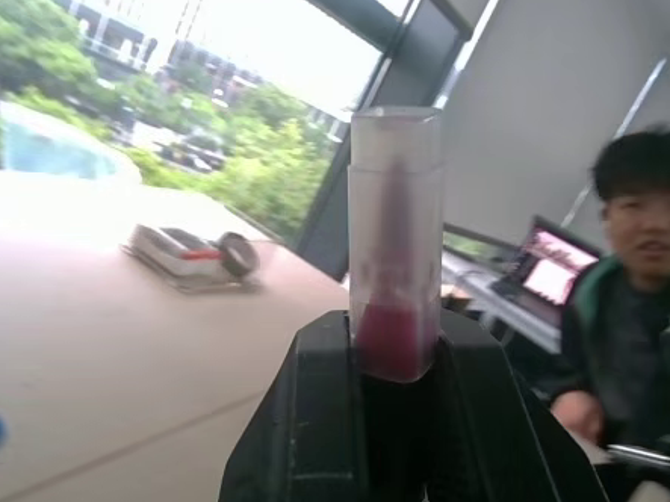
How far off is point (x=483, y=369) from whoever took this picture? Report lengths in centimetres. Roughly 7.1 cm.
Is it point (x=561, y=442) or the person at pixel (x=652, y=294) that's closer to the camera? Point (x=561, y=442), by the look of it.
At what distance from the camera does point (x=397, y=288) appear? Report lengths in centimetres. It's 7.2 cm away.
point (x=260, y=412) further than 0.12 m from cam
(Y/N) N.
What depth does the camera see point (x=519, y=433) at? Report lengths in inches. About 2.5 in from the camera.
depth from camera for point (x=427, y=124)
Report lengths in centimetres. About 7.0 cm from the camera.
